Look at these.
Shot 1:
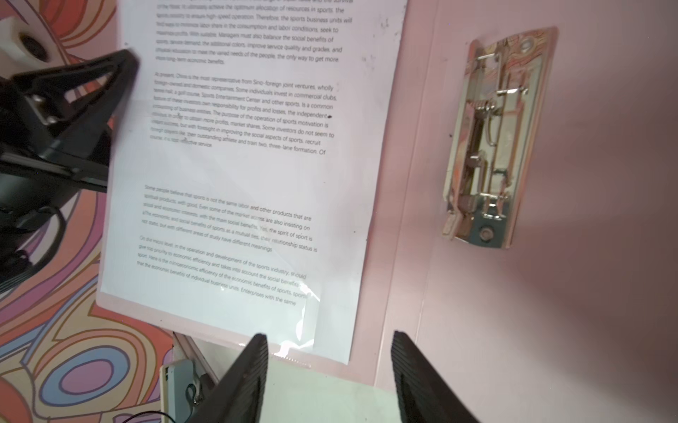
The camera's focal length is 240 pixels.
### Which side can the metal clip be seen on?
right

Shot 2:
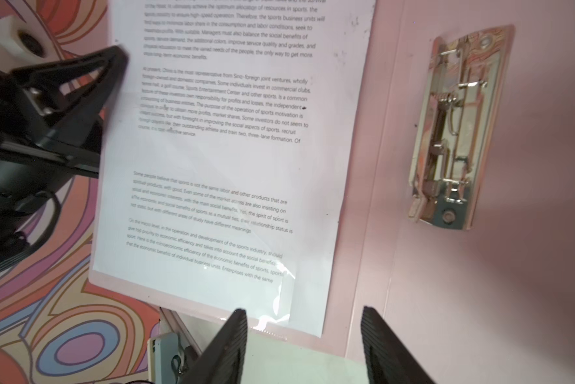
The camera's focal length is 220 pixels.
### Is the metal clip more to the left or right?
right

